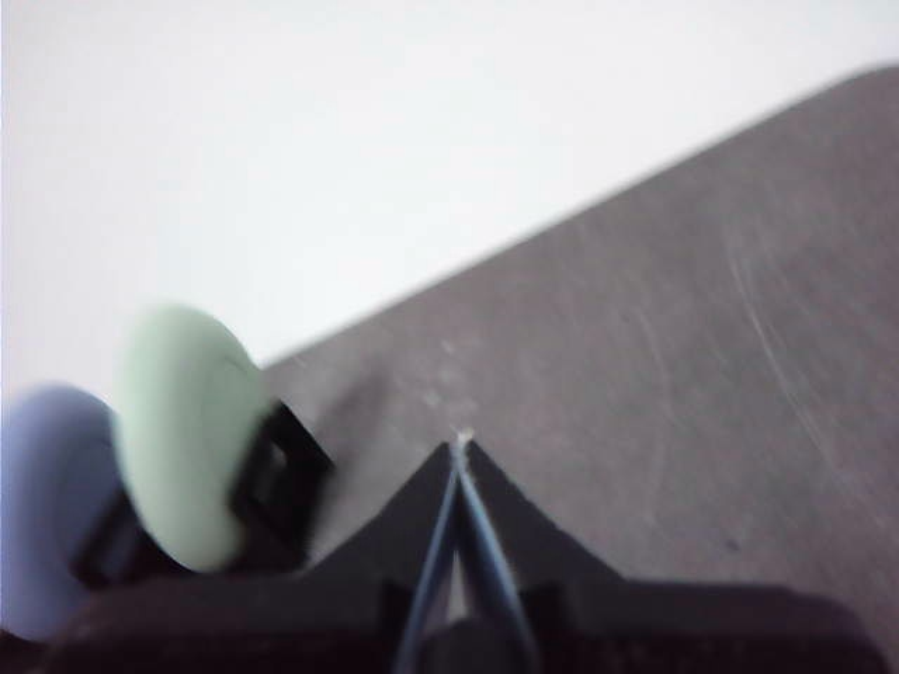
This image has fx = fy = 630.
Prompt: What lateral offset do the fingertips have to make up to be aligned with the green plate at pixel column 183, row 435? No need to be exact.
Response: left by 18 cm

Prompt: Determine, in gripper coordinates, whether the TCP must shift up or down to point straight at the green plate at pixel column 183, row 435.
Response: down

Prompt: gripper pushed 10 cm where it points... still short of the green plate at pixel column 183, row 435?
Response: yes

